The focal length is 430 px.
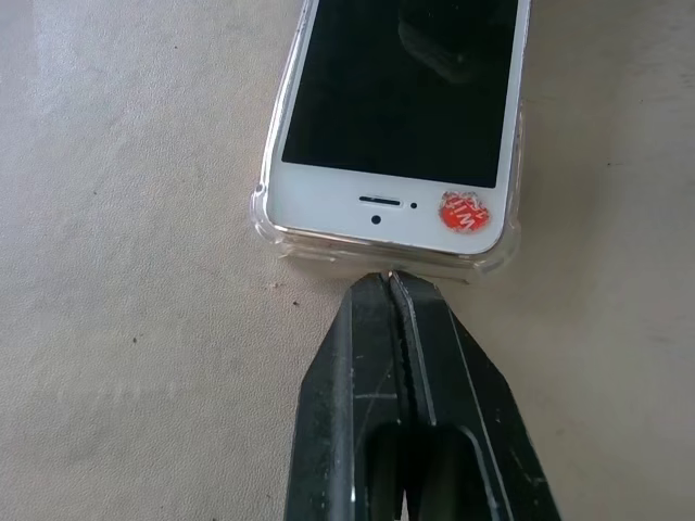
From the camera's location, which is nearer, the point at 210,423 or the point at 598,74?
the point at 210,423

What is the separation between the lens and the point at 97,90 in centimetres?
13.7

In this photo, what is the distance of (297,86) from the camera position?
109mm

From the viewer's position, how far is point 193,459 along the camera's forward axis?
0.326ft

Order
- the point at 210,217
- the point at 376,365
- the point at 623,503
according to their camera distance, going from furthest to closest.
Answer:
the point at 210,217, the point at 623,503, the point at 376,365

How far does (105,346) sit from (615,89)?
15.7cm

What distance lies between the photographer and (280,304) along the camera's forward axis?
0.110m

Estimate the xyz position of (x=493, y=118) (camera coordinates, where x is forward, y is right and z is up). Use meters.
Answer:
(0.103, 0.035, 0.035)

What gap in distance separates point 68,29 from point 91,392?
0.408 feet

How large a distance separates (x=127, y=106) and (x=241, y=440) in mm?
107

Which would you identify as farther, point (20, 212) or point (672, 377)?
point (20, 212)

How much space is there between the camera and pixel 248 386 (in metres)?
0.103

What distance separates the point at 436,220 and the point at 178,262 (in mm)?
69

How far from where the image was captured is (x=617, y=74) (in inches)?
4.79

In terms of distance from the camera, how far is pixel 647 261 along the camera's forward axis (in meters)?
0.106

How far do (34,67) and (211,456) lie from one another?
0.140 m

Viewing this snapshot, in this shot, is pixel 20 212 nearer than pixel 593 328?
No

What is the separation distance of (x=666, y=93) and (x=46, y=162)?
0.184m

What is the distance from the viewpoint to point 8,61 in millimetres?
144

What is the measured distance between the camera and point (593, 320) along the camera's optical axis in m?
0.103

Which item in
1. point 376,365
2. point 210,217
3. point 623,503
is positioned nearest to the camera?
point 376,365

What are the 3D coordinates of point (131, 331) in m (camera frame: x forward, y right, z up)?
(0.111, -0.056, -0.018)

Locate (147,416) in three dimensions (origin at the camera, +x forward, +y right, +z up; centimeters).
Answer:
(10.4, -4.9, -3.8)
